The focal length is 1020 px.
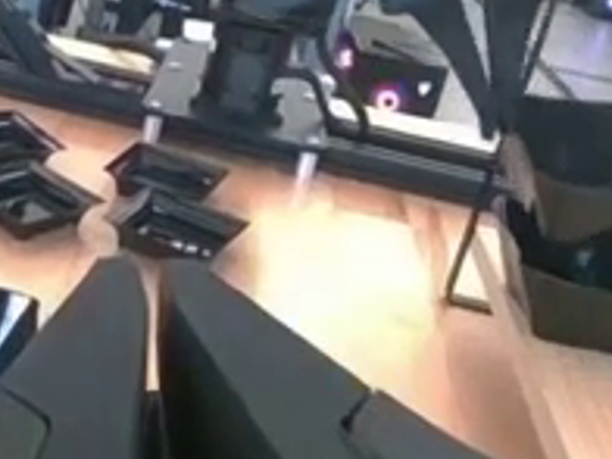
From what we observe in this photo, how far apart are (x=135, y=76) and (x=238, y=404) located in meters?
0.680

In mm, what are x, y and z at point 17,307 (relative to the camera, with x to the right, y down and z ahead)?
(-115, 32, 397)

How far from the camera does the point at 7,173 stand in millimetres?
550

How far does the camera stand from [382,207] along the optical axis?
68.7 cm

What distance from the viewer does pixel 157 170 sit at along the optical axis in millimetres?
611

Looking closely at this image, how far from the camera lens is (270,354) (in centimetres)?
8.3

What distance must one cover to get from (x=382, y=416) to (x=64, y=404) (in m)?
0.022

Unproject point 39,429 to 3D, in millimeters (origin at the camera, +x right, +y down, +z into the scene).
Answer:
(-18, 13, 67)

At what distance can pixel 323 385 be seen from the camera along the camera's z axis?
0.258 ft

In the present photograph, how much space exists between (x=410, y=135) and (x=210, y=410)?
689mm

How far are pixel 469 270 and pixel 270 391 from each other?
53.9cm

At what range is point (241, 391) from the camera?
7.9 cm

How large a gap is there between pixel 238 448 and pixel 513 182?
0.465 meters

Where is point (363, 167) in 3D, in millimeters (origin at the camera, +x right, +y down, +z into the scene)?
(35, -43, 717)

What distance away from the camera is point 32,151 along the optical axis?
1.939ft

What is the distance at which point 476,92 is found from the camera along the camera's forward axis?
461 millimetres

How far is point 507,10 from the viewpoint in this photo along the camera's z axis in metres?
0.440
